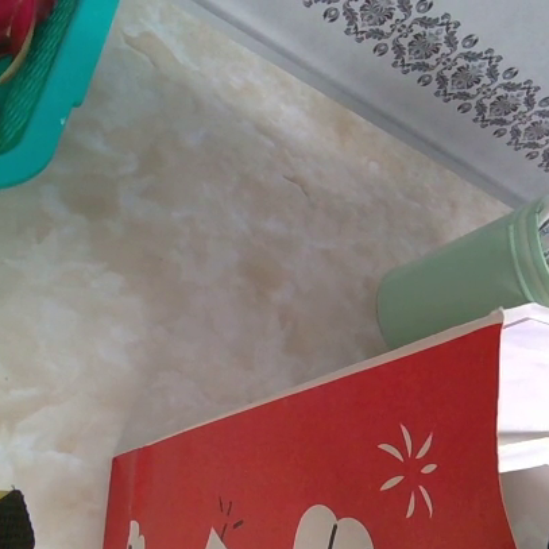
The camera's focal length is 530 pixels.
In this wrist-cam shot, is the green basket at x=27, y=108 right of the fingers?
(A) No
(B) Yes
A
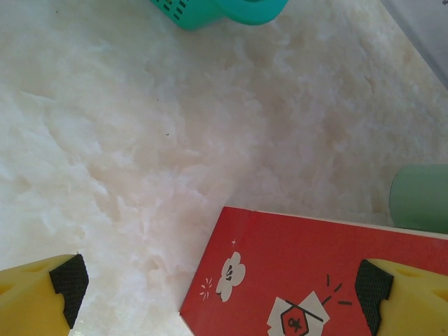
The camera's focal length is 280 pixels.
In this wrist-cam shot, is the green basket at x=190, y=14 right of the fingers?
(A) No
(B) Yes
A
